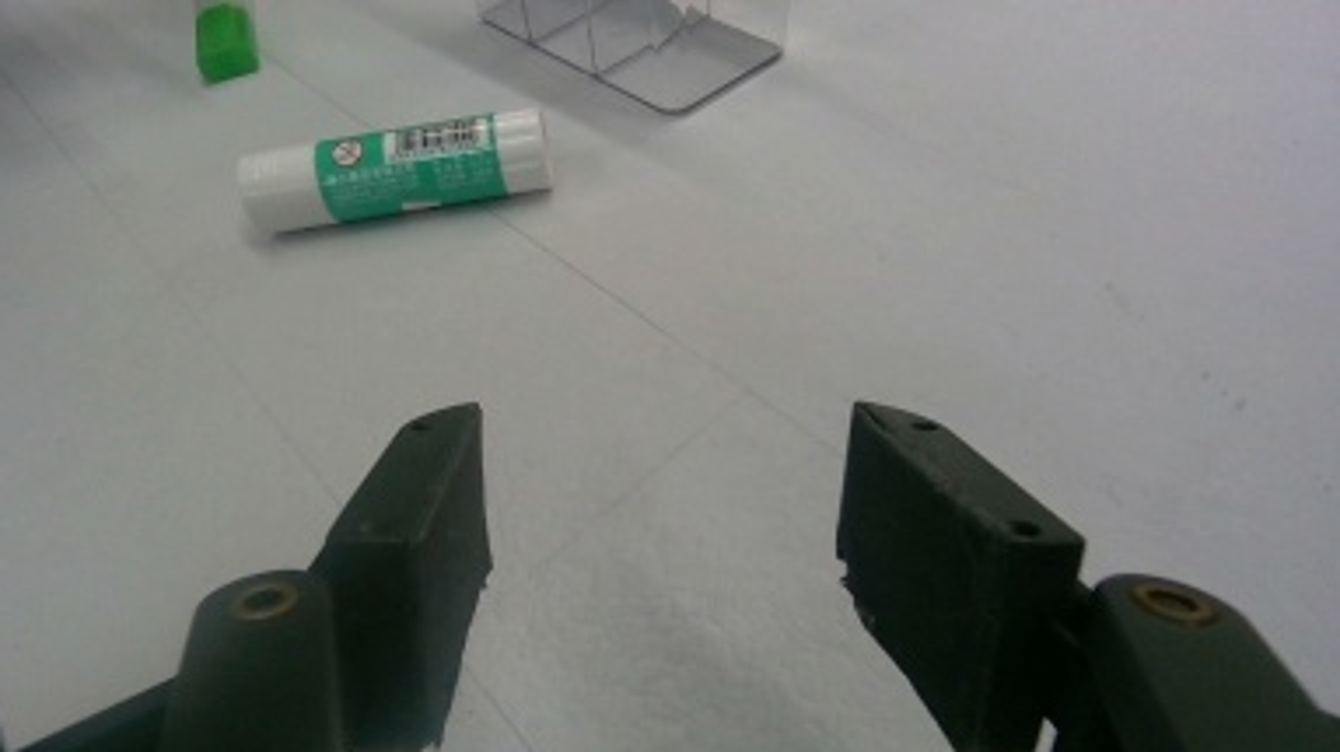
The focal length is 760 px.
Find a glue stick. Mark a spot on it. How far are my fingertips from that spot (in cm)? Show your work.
Where the fingertips would meet: pixel (657, 463), depth ≈ 11.2 cm
Glue stick: pixel (400, 169), depth ≈ 23.2 cm
Forward = object depth - fingertip depth = 23.2 - 11.2 = 12.0 cm
Right of the fingertips ≈ -6.9 cm
Down from the fingertips ≈ -8.3 cm
Straight-line distance = √(forward² + right² + down²) = √(12.0² + (-6.9)² + (-8.3)²) = 16.1 cm
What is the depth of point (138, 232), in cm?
26.5
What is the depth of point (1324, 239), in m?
0.195
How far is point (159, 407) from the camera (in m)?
0.212
